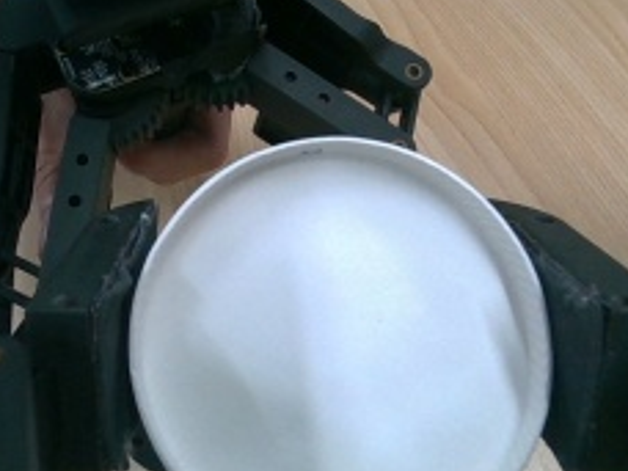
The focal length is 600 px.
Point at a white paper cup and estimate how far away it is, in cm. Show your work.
Pixel: (342, 342)
Edge pixels: (133, 338), (546, 338)
Span in the image = 546 − 133 = 413 px
Real span ≈ 5.2 cm
Distance = focal length × real span / span in the image = 600 × 5.2 / 413 = 7.6 cm
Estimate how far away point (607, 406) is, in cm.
7.0
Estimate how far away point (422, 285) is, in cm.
7.6
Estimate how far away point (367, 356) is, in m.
0.075
